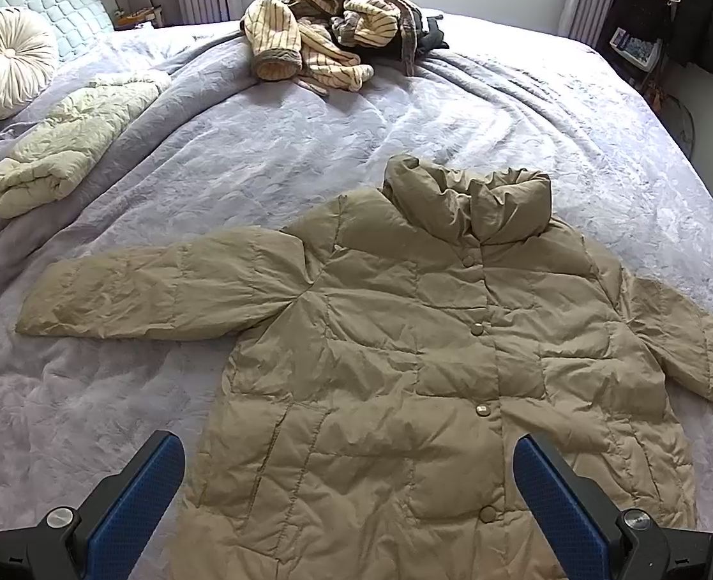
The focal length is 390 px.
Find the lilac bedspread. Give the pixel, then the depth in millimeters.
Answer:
(228, 153), 679 millimeters

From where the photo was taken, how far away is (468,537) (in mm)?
300

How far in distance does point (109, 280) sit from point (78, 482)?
0.284 m

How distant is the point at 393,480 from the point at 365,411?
0.077 meters

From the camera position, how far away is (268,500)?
0.327m

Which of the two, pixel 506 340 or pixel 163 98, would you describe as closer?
pixel 506 340

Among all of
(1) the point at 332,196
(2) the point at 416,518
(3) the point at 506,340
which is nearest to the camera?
(2) the point at 416,518

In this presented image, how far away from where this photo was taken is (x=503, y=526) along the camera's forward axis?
12.09 inches

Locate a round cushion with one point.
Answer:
(2,59)

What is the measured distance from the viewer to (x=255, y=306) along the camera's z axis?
0.459 metres

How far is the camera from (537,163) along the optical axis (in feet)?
2.278

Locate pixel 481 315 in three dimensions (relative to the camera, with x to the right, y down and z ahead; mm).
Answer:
(157, 30, 478)

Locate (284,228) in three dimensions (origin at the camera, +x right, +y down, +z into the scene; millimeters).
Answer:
(-101, -86, 546)

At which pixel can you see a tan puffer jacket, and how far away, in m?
(406, 383), 0.412 m

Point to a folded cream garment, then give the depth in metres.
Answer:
(67, 153), 0.524 metres

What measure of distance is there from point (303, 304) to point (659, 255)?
64.3 cm

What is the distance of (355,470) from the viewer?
347 millimetres

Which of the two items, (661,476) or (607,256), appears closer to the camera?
(661,476)

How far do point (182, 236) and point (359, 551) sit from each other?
0.490 metres

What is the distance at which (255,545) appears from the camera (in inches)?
11.71

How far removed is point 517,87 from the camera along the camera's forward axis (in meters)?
0.859
